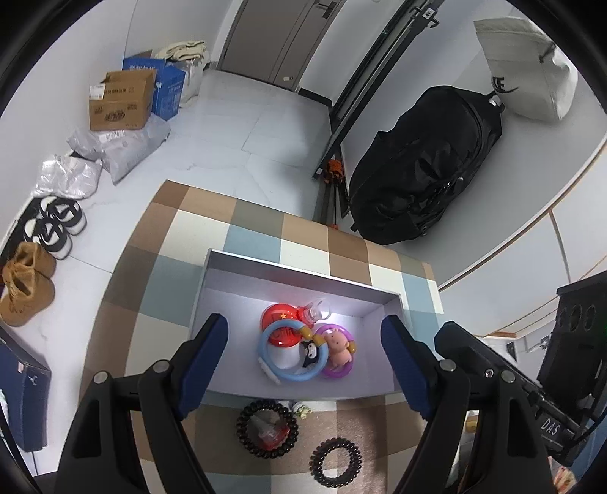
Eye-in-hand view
checked cloth (x, y): 163,274
grey box pixel: 298,274
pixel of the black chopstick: black chopstick not found
closest between the surface at 394,114 and the surface at 239,425: the surface at 239,425
lens-to-surface at 133,359 distance: 13.8 centimeters
